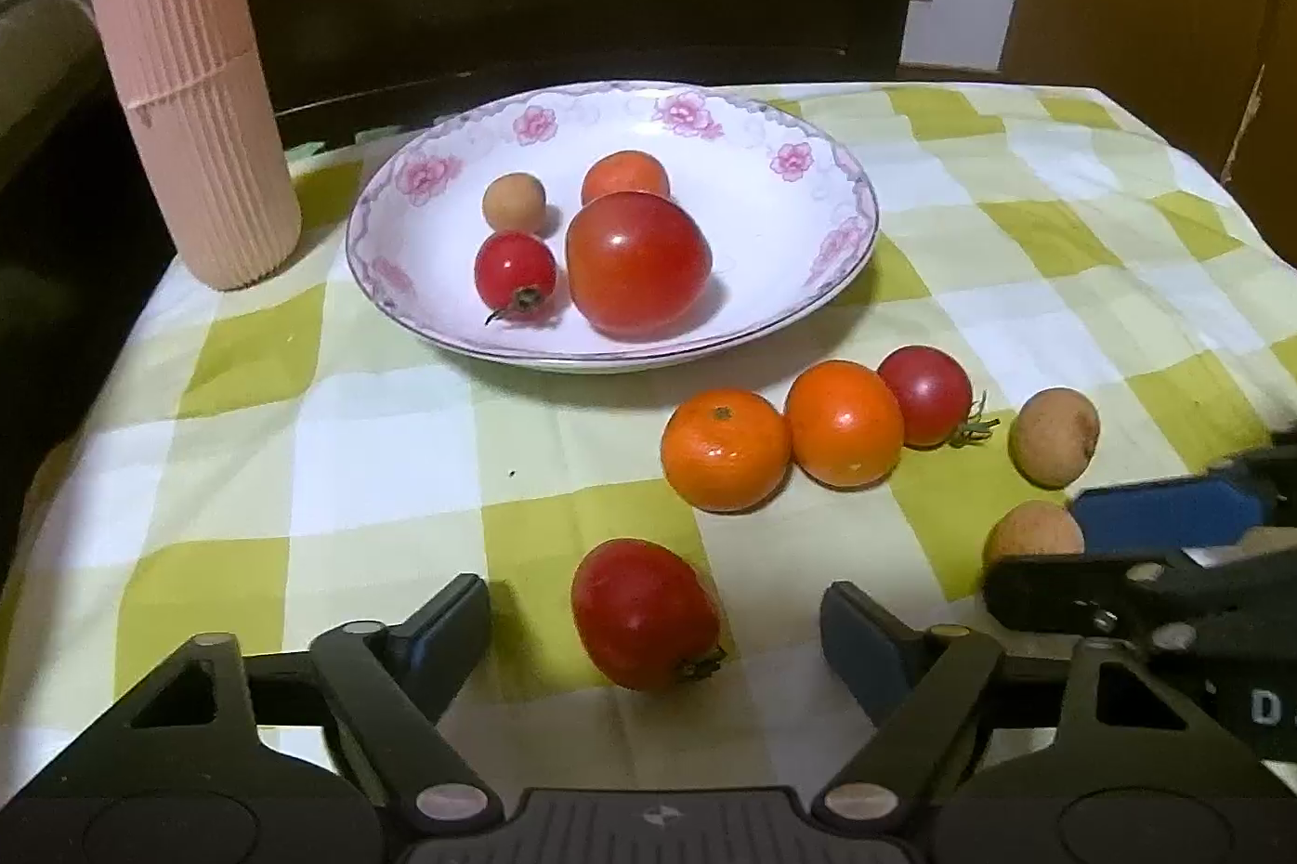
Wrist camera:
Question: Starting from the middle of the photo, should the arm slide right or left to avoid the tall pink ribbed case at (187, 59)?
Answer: Right.

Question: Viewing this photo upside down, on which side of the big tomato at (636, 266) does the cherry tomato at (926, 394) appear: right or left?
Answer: Left.

